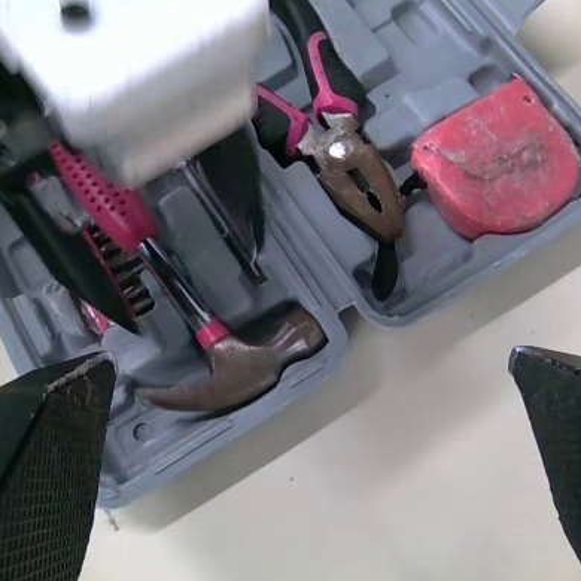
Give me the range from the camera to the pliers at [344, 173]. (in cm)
about 24.3 cm
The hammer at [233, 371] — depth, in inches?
about 8.9 in
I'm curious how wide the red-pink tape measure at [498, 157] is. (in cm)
about 5.9 cm
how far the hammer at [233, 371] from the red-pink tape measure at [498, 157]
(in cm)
about 13.6 cm
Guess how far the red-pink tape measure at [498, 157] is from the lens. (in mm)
about 233 mm
